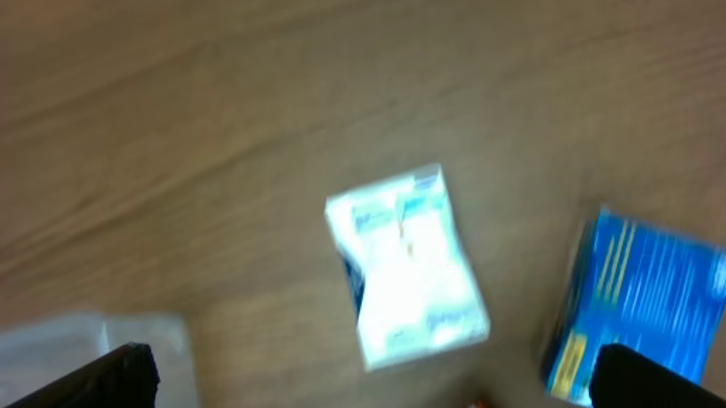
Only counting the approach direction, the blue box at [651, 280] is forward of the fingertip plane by 16 cm.
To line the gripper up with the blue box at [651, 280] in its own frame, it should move 17 cm right and 8 cm down.
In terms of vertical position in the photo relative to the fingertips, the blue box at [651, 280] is further up.
